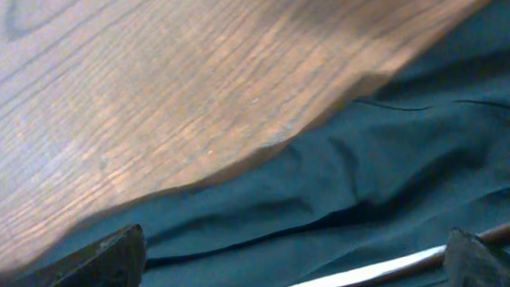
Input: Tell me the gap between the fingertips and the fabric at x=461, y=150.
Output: roughly 14.8 cm
